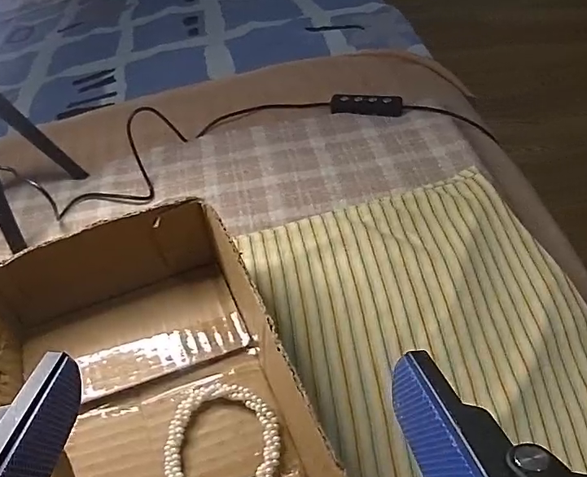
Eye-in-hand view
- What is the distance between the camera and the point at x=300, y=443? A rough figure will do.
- Roughly 25 cm.
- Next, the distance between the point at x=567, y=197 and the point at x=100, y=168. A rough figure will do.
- Roughly 79 cm.
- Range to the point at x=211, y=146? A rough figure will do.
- Roughly 46 cm.
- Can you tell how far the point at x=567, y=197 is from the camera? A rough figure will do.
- Roughly 83 cm.
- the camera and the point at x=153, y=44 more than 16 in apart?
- Yes.
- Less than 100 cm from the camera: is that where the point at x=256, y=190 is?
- Yes.
